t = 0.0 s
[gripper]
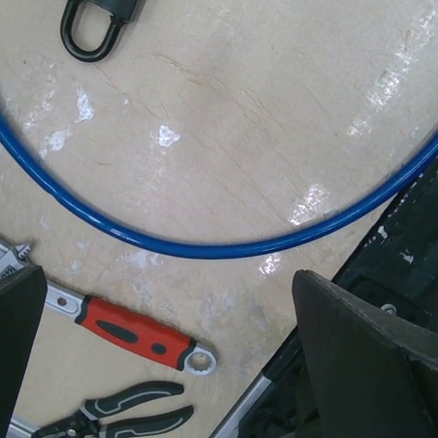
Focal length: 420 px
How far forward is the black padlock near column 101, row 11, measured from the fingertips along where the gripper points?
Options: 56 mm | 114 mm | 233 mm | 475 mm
233 mm
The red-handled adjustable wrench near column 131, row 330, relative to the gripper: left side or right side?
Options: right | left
left
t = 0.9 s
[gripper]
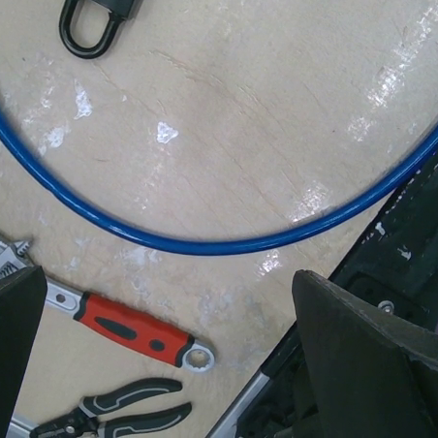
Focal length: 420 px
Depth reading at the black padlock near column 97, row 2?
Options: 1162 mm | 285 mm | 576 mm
285 mm
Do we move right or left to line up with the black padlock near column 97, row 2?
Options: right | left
left
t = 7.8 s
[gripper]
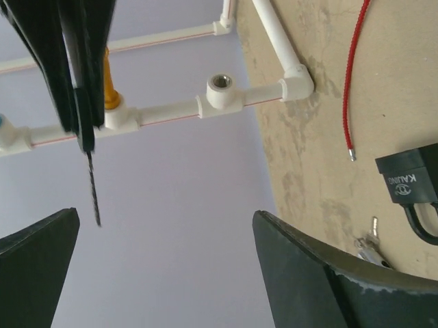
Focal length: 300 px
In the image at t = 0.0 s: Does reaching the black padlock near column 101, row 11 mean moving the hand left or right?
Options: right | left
left
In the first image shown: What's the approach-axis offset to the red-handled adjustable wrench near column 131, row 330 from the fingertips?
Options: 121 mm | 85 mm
85 mm
